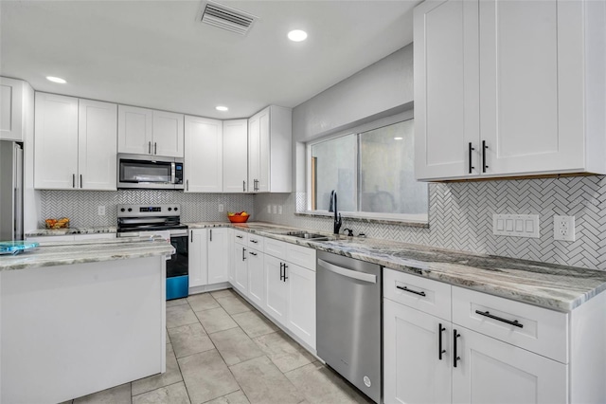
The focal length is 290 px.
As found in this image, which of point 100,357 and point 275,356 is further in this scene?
point 275,356

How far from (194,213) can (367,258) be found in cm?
341

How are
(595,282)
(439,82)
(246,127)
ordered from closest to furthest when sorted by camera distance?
(595,282) < (439,82) < (246,127)

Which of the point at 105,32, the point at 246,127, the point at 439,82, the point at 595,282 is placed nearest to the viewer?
the point at 595,282

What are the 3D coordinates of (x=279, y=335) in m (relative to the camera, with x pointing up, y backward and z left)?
(-1.23, -2.72, 0.21)

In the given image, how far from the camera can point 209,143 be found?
4242 mm

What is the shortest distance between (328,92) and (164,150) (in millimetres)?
2294

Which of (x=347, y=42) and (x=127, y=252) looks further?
(x=347, y=42)

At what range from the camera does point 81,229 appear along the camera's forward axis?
11.0ft

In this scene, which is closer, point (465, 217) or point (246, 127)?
point (465, 217)

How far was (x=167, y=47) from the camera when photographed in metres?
2.29

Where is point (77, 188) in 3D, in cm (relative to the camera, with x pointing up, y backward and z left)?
(16, -341, 261)

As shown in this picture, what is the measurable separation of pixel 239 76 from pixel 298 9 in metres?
1.16

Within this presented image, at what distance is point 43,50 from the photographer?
2354 millimetres

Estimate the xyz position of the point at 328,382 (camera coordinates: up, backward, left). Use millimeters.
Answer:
(-1230, -2010, -171)

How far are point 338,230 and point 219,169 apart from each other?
2239 millimetres

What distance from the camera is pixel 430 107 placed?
1750 mm

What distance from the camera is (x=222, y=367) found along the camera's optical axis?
2.21 meters

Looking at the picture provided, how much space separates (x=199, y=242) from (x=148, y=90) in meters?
1.90

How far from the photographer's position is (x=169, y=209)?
4.17 m

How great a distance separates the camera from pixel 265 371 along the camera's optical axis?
215 cm

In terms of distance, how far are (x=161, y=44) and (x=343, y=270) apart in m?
2.15

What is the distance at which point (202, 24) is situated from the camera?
6.53 ft
